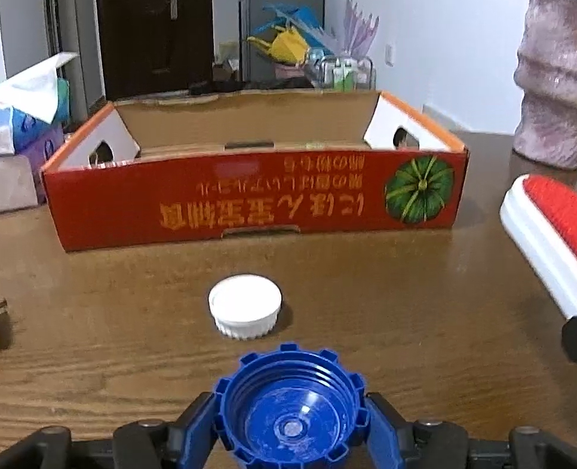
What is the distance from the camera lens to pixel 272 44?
252.2 centimetres

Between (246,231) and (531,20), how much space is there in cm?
47.4

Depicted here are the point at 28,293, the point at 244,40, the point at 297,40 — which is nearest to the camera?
the point at 28,293

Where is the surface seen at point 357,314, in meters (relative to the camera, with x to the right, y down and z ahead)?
(0.042, 0.048, 0.264)

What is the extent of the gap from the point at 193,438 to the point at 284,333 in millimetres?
146

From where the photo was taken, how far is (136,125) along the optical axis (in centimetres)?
50.1

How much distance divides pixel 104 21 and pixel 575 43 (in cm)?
461.0

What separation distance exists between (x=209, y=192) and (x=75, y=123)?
3745 mm

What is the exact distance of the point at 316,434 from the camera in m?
0.14

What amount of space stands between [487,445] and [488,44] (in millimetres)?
1251

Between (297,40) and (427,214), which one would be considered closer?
(427,214)

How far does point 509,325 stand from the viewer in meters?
0.25

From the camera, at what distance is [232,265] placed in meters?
0.31

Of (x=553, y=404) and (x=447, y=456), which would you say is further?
(x=553, y=404)

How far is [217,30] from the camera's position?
426.0 centimetres

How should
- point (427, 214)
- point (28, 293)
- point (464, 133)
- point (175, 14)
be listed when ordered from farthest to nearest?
point (175, 14) > point (464, 133) > point (427, 214) > point (28, 293)

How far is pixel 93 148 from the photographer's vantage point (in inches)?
15.45

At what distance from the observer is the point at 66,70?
3.30 meters

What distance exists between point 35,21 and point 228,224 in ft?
10.49

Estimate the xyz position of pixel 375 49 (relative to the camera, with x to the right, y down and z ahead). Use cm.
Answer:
(39.7, -87.3, 193.8)

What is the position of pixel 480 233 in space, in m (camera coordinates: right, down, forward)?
(0.163, -0.004, 0.356)

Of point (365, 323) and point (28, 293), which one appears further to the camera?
point (28, 293)

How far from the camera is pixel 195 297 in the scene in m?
0.28
